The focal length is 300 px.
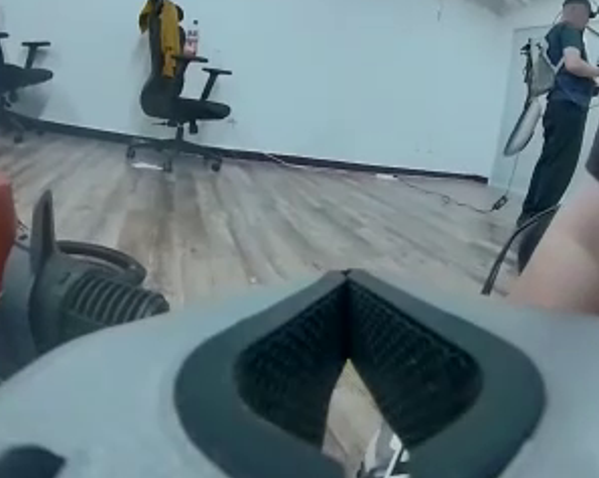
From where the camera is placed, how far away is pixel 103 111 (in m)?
2.185

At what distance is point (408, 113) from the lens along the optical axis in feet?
10.639

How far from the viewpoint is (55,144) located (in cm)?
183.9

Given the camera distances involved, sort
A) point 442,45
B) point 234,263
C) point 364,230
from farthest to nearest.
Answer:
point 442,45 → point 364,230 → point 234,263

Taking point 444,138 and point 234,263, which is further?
point 444,138

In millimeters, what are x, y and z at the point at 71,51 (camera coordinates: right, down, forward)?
(-1914, -1320, 1874)

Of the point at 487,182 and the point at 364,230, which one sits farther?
the point at 487,182

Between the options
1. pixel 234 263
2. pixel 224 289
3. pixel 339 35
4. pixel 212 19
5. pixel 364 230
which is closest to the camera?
pixel 224 289

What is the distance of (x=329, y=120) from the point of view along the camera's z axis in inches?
115.34

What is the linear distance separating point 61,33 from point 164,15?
964mm

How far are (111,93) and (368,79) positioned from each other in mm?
2506

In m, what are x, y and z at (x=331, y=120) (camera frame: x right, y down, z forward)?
(0.321, -1.196, 2.934)

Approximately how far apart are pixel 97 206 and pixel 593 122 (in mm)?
4605

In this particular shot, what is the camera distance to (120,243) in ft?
3.274

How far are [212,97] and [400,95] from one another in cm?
211.2

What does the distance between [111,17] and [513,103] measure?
16.256 feet

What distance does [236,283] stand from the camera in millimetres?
949

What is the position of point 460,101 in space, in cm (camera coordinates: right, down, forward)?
(220.2, -174.4, 347.6)

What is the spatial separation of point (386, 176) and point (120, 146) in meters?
2.569

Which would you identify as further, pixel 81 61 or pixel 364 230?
pixel 81 61

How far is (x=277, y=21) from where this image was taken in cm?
230.2

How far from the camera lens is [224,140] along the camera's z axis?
2.650 m

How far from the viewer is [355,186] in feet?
8.119
